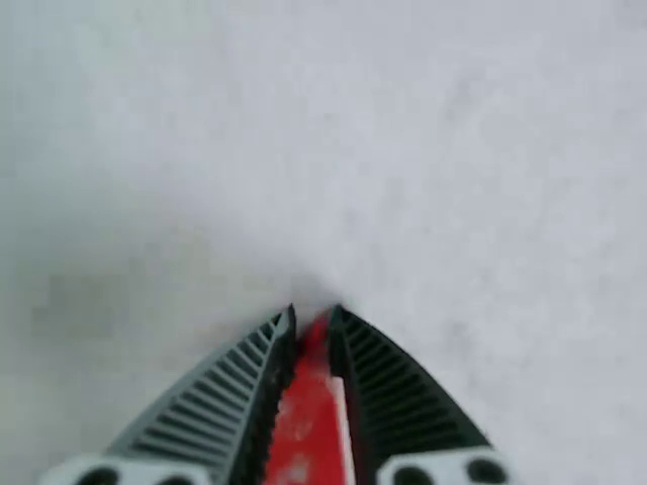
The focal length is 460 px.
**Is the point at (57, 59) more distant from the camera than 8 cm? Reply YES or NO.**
YES.

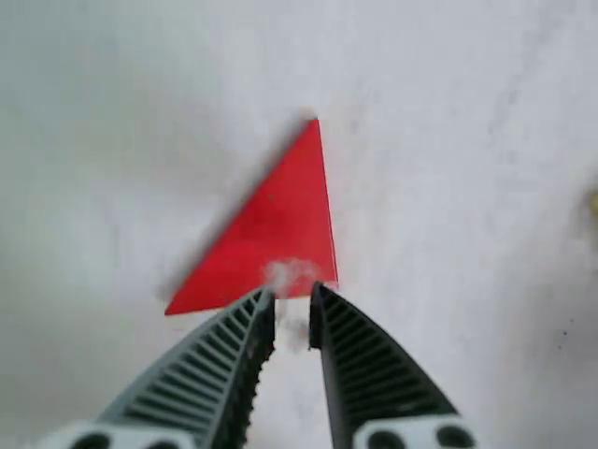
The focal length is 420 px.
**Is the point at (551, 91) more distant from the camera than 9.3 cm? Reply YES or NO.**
YES.

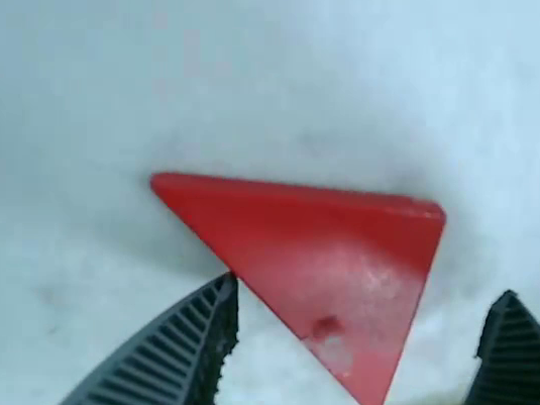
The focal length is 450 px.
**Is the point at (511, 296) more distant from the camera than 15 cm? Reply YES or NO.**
NO.

